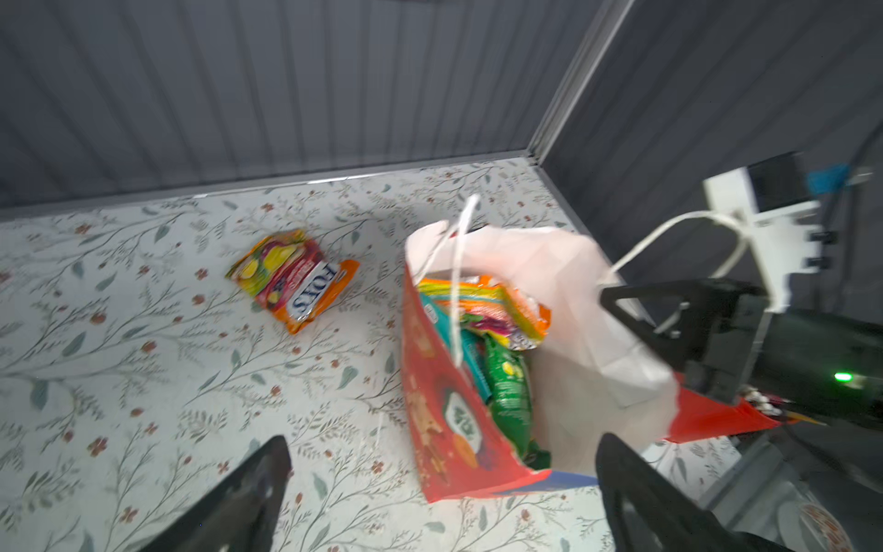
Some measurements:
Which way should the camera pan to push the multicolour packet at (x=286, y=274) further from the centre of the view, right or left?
Right
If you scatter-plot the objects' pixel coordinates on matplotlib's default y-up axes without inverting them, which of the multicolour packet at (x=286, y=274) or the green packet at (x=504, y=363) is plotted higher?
The green packet
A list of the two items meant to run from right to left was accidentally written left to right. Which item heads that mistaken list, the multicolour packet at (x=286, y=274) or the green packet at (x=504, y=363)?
The multicolour packet
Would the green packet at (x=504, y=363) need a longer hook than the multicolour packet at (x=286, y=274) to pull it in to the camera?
No
